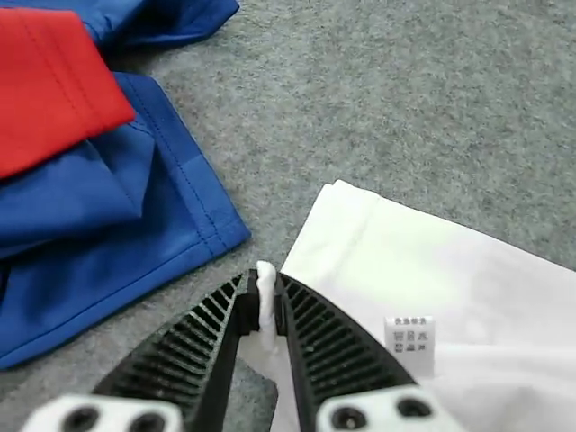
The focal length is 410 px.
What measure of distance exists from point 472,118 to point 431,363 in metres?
0.126

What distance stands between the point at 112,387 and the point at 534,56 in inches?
9.89

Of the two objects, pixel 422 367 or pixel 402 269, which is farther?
pixel 402 269

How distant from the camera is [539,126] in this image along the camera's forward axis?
0.659 ft

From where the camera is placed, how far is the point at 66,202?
14.3 centimetres

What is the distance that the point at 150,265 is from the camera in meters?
0.162

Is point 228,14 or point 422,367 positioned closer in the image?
point 422,367

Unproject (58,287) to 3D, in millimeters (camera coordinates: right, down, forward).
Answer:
(-85, 29, 159)

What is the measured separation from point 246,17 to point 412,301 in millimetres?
180

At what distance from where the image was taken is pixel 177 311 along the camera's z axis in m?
0.160

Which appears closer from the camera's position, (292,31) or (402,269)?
(402,269)

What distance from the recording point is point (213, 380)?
0.296ft

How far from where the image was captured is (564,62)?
0.220 m

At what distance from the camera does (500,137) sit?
0.198 m

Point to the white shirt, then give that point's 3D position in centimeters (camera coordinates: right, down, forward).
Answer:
[469, 280], at (7.1, 2.6, 15.4)

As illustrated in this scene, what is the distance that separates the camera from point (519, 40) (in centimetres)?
22.7

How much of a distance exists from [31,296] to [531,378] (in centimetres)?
17.8

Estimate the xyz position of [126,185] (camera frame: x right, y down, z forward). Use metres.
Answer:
(-0.057, -0.010, 0.155)
